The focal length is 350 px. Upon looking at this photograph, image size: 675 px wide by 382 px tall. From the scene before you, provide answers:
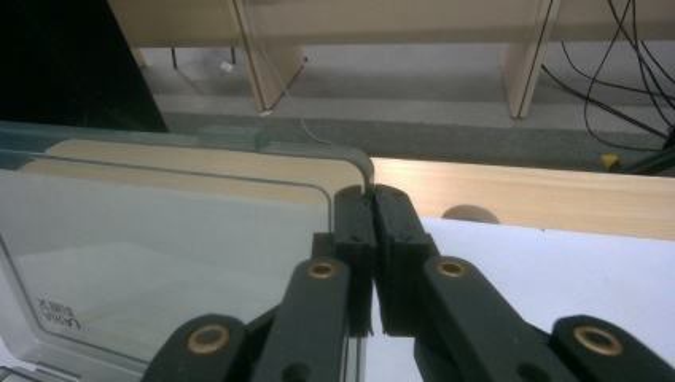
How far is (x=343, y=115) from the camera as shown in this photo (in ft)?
5.49

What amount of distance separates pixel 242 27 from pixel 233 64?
0.83 metres

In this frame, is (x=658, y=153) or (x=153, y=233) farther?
(x=658, y=153)

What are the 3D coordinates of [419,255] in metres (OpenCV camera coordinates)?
(0.018, 0.014, 0.077)

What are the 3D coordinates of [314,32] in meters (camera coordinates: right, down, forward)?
(-0.094, -0.681, 1.472)

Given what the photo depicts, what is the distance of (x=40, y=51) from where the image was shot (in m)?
1.10

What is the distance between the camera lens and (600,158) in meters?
1.25

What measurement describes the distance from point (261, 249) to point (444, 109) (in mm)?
1622

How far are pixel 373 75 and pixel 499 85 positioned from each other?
2.158ft

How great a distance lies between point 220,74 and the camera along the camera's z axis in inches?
85.80

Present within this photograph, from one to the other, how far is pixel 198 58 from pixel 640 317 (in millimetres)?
2696

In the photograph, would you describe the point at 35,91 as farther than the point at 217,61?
No

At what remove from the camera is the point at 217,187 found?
0.14 meters

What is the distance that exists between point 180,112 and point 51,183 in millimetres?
1895

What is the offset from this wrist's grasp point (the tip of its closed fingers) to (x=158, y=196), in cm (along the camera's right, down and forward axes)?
(-9.2, -0.6, 4.7)

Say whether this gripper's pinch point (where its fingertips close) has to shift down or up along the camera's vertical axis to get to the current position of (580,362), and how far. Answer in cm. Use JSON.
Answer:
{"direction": "down", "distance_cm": 1.7}

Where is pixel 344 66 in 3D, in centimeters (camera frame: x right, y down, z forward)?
(4.9, -75.9, 207.9)

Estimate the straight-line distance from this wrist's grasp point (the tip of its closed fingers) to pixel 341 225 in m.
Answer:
0.03

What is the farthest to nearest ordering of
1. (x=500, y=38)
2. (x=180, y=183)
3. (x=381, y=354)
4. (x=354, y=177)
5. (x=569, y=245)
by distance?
(x=500, y=38) → (x=569, y=245) → (x=381, y=354) → (x=180, y=183) → (x=354, y=177)

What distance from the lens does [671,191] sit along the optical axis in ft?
0.98

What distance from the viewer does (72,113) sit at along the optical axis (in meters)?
1.25

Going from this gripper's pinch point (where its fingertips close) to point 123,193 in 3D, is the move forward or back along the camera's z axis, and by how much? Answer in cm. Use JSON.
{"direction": "forward", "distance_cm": 5.1}

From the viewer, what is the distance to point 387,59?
82.21 inches

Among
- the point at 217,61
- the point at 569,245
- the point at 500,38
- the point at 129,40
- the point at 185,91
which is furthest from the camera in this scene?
the point at 217,61

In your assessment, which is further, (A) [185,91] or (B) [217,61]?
(B) [217,61]

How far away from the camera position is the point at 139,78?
3.896ft

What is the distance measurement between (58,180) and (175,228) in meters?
0.07
